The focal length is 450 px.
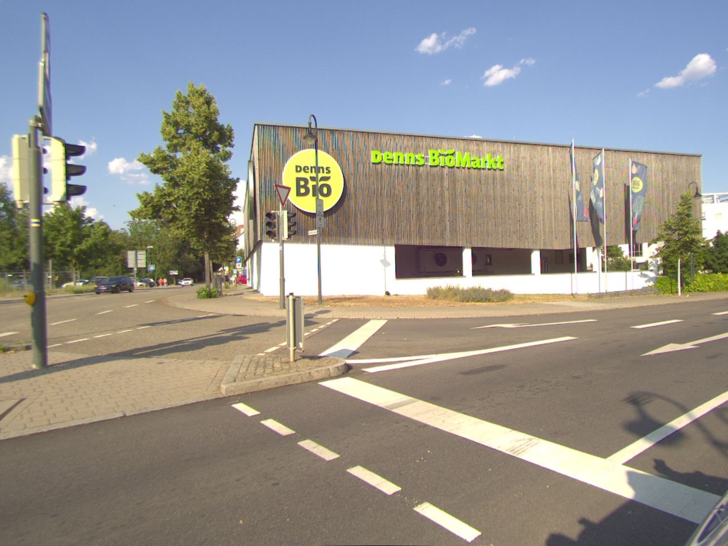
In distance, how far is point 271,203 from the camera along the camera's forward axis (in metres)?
21.7

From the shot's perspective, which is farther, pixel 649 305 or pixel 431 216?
pixel 431 216

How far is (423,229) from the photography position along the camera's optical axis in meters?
23.9

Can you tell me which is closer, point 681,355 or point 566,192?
point 681,355

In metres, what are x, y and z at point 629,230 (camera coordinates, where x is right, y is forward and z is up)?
(16.72, 27.78, 2.56)

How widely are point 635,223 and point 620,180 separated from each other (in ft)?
10.8

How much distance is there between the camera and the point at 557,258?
112ft

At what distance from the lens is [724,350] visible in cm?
803

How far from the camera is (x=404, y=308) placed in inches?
614

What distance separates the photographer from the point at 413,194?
23.8 m

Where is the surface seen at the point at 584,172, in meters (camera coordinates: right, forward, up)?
(13.43, 26.90, 5.89)

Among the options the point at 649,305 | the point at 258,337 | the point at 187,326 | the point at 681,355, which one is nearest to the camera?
the point at 681,355

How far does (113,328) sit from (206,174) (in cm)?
1019

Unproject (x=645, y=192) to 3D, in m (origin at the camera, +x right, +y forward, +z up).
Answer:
(16.86, 26.42, 4.65)

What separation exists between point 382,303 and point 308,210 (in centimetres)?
708

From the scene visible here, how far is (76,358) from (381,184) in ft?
58.4

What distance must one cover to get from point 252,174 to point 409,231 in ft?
27.9

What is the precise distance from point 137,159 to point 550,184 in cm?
2196

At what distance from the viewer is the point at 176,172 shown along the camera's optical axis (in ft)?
66.2

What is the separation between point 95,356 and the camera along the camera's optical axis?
7.54 m

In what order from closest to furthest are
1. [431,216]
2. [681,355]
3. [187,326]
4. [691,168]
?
[681,355] → [187,326] → [431,216] → [691,168]

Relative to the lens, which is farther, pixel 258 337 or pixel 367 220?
pixel 367 220

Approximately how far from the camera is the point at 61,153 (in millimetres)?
6847
